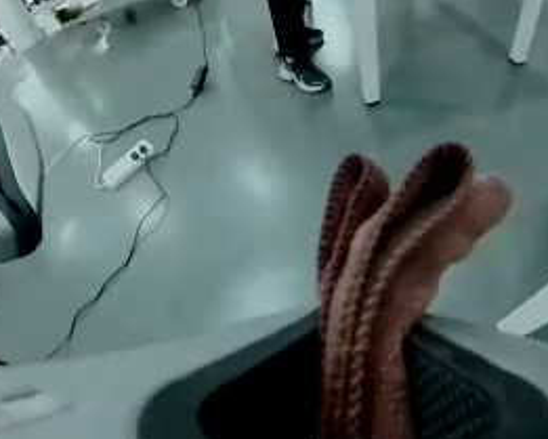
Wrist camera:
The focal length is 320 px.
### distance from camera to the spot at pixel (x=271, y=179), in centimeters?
Somewhere near 102.0 centimeters.

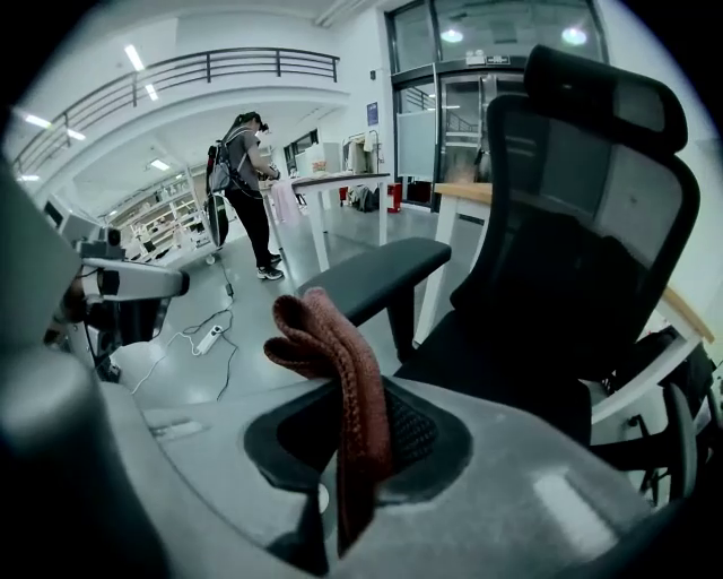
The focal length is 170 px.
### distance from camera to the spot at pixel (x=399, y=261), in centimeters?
Somewhere near 20.5 centimeters.

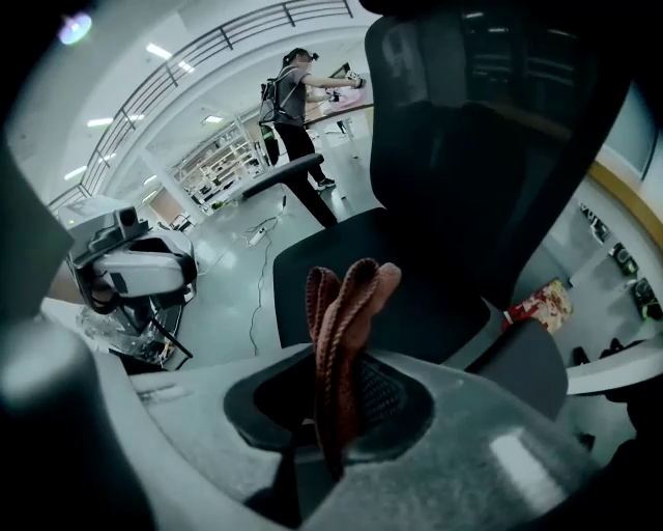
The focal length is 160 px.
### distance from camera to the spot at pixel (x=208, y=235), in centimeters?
Somewhere near 223.9 centimeters.

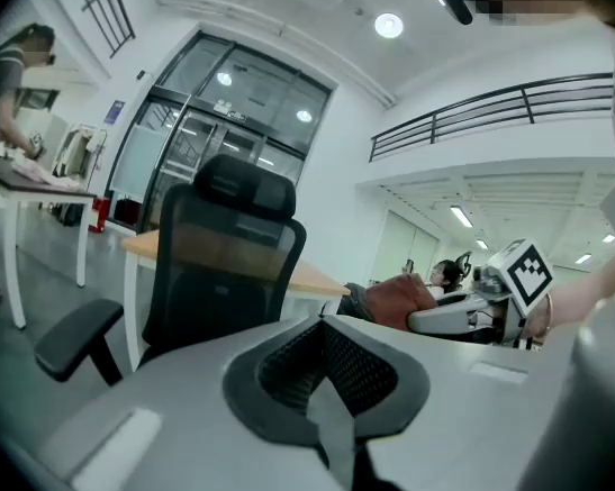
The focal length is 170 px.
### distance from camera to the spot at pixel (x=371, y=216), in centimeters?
Somewhere near 367.3 centimeters.

